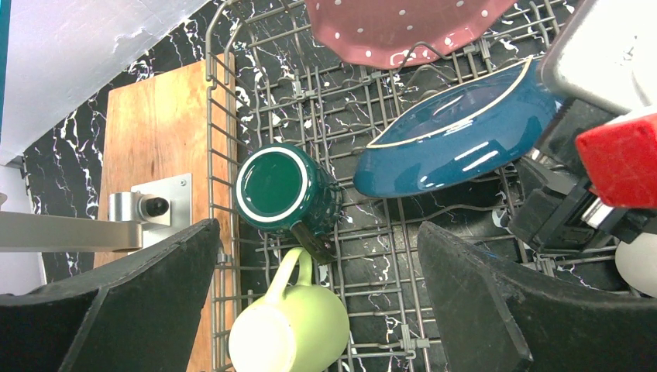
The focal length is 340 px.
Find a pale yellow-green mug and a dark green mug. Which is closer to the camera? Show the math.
Pale yellow-green mug: pixel (290, 329), depth: about 24.2 cm
Dark green mug: pixel (288, 195), depth: about 28.9 cm
Comparison: 24.2 < 28.9
Closer: pale yellow-green mug
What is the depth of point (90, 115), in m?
0.55
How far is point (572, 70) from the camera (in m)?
0.08
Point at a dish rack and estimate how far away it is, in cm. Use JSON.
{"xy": [315, 102], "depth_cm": 41.6}
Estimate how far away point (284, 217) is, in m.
0.28
